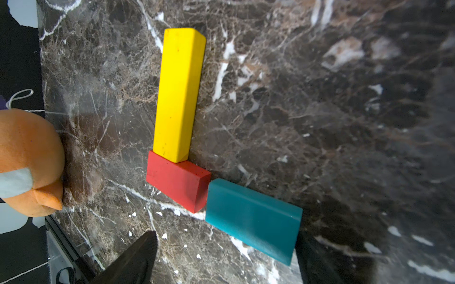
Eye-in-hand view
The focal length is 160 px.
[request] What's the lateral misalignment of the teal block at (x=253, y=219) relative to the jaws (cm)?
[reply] I'd say 1.7 cm to the right.
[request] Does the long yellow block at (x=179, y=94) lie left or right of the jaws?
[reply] Left, as far as I can tell.
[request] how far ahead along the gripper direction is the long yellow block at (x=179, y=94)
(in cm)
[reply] About 5.9 cm along the axis.
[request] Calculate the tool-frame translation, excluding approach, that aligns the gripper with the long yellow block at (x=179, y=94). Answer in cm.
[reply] Go 3.5 cm to the left and 6.7 cm up.
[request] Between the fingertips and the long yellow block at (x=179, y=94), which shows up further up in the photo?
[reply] In the photo, the long yellow block at (x=179, y=94) appears further up.
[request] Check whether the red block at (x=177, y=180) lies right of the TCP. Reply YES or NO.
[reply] NO.
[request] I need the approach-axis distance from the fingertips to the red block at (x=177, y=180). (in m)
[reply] 0.039 m.
